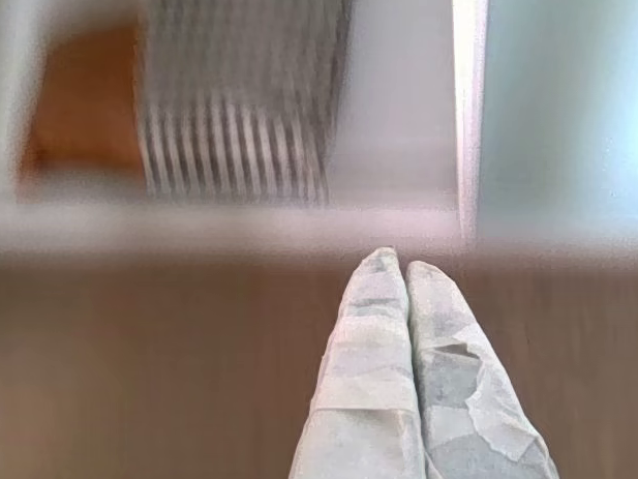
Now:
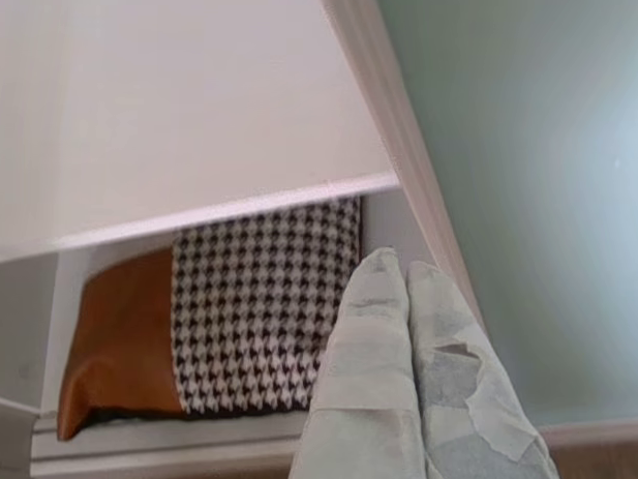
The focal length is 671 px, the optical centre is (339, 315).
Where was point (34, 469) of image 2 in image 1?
out of view
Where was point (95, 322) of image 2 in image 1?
[55, 74]
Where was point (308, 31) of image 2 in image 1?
out of view
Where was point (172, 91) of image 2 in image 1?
out of view
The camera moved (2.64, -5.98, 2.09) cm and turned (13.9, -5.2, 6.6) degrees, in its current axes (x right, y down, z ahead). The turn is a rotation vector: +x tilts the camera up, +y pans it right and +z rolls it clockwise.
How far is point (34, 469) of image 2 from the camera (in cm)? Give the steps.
Same point in image 1: out of view, so can't triangulate
Estimated depth ~ 97.2 cm
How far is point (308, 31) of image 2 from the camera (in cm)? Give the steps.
Same point in image 1: out of view, so can't triangulate
Estimated depth ~ 46.7 cm
